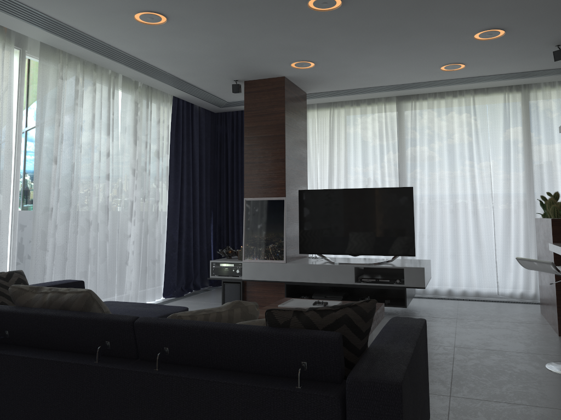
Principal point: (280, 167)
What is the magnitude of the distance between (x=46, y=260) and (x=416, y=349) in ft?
11.5

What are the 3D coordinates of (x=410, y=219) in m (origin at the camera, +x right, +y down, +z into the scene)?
(1.31, 0.53, 4.90)

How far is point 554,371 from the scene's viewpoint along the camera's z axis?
10.1 ft

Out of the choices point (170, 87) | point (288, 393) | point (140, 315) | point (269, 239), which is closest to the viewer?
point (288, 393)

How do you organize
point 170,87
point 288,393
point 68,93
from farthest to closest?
point 170,87 → point 68,93 → point 288,393

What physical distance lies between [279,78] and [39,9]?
2535mm

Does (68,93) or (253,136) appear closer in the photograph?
(68,93)

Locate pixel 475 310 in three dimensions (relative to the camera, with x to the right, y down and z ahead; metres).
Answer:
(2.04, 1.51, 5.06)

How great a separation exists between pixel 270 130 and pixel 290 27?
62.9 inches

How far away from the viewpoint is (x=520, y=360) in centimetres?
333

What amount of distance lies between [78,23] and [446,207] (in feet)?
15.2

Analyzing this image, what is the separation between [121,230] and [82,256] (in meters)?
0.63

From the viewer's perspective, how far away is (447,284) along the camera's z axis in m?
5.97

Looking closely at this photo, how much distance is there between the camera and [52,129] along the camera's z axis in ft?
14.4

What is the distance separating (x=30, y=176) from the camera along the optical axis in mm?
4441

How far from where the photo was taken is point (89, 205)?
4.77 meters

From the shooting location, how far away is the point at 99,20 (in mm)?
3822

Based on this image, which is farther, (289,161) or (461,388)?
(289,161)

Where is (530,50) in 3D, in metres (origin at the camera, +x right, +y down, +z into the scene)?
(2.37, -1.11, 4.58)

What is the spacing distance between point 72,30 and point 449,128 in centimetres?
442

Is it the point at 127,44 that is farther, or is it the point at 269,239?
the point at 269,239

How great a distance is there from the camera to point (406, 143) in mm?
6309

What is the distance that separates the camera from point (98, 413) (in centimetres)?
182
